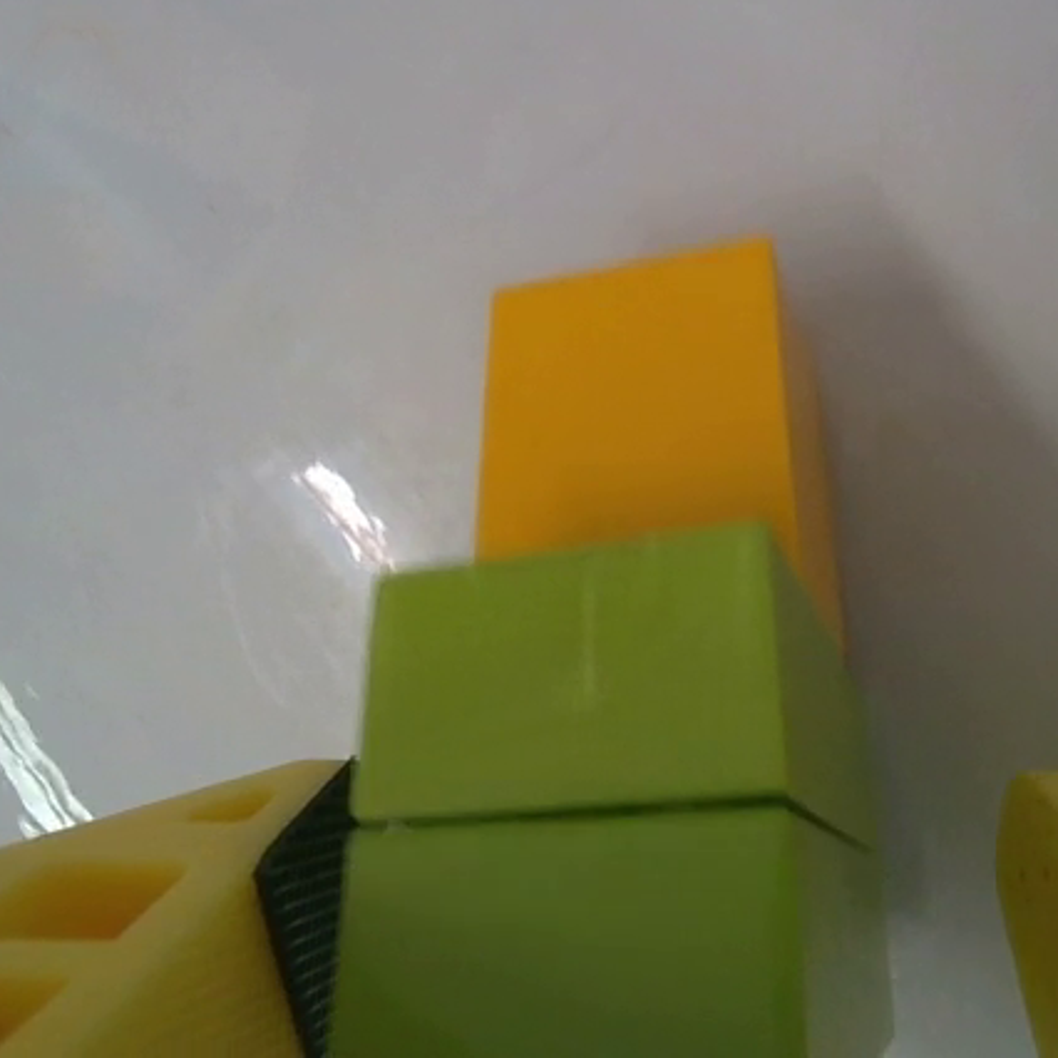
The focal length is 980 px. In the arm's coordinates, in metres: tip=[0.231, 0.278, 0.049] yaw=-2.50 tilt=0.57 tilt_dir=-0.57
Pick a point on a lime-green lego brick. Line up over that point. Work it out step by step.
Lime-green lego brick: pixel (686, 932)
Spot straight below the gripper: (687, 811)
Gap right in the image ≈ 0.006 m
Gap up in the image ≈ 0.001 m
Image right, in the arm's axes = (cos(yaw), sin(yaw)) = (cos(-2.50), sin(-2.50)) = (-0.801, -0.598)
Image up, in the arm's axes = (-sin(yaw), cos(yaw)) = (0.598, -0.801)
Move = gap right · image right + gap up · image up = 0.006 · (-0.801, -0.598) + 0.001 · (0.598, -0.801) = (-0.004, -0.004) m
Target = tip + move = (0.231, 0.278) + (-0.004, -0.004) = (0.227, 0.274) m
Length of the move = √((-0.004)² + (-0.004)²) = 0.006 m
Lined up before moving (within 0.02 m)? 0.006 < 0.02, so yes
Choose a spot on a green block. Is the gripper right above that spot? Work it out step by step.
Green block: pixel (654, 671)
Spot straight below the gripper: (687, 811)
Gap right in the image ≈ 0.003 m
Gap up in the image ≈ 0.017 m
Image right, in the arm's axes = (cos(yaw), sin(yaw)) = (cos(-2.50), sin(-2.50)) = (-0.801, -0.598)
Image up, in the arm's axes = (-sin(yaw), cos(yaw)) = (0.598, -0.801)
Move = gap right · image right + gap up · image up = 0.003 · (-0.801, -0.598) + 0.017 · (0.598, -0.801) = (0.008, -0.015) m
Target = tip + move = (0.231, 0.278) + (0.008, -0.015) = (0.239, 0.263) m
Length of the move = √(0.008² + (-0.015)²) = 0.017 m
Lined up (within 0.02 m)? 0.017 < 0.02, so yes
